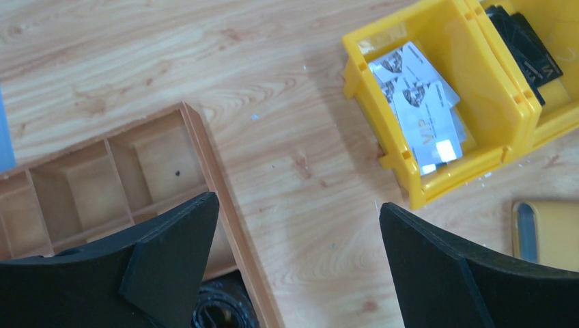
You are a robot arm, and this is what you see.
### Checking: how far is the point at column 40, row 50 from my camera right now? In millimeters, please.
358 millimetres

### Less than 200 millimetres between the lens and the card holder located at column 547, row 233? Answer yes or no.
no

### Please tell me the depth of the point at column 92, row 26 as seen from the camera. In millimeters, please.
360 millimetres

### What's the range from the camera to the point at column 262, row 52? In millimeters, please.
351 millimetres

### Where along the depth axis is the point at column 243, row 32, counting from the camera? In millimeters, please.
354 millimetres

